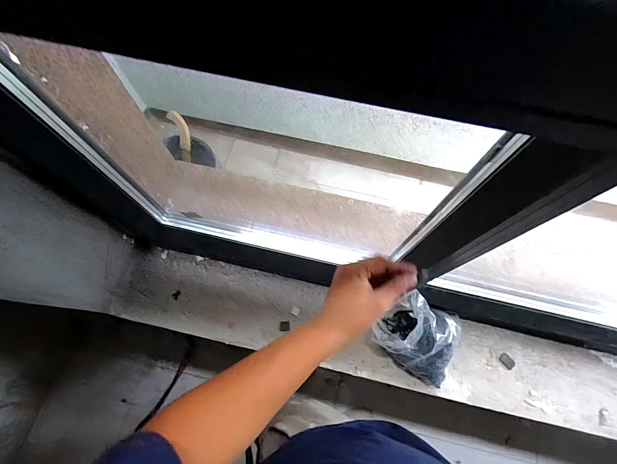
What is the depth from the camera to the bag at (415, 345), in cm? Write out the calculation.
Edge pixels: (374, 325), (444, 379)
True size across the line of sight ≈ 20.4 cm
Apparent size = √((444 − 374)² + (379 − 325)²) = 88 px
Focal length ≈ 320 px
Depth = focal length × true size ÷ apparent size = 320 × 20.4 ÷ 88 = 74.2 cm
